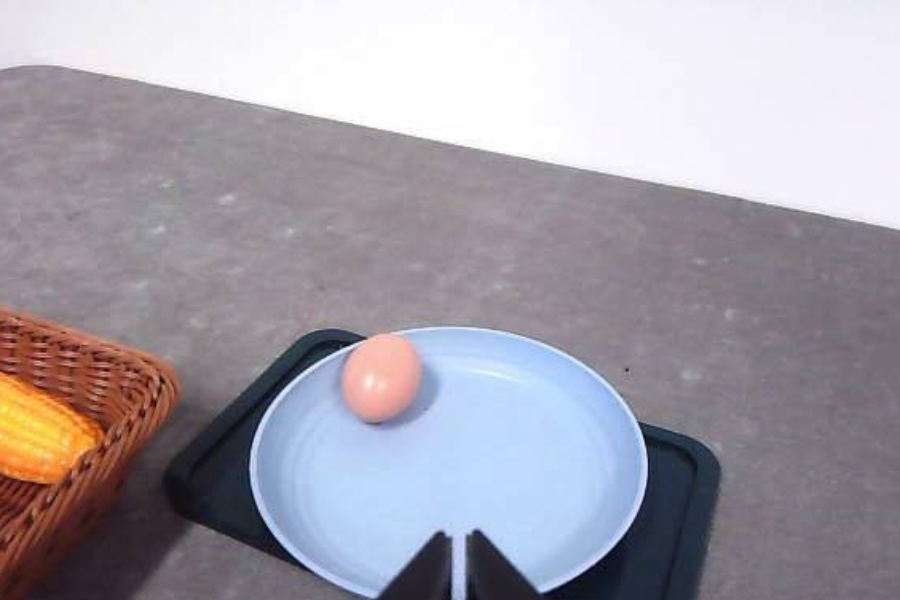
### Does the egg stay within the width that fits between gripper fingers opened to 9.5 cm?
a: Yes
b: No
a

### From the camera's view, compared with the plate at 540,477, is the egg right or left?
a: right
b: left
b

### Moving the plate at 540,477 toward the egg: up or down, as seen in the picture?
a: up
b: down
a

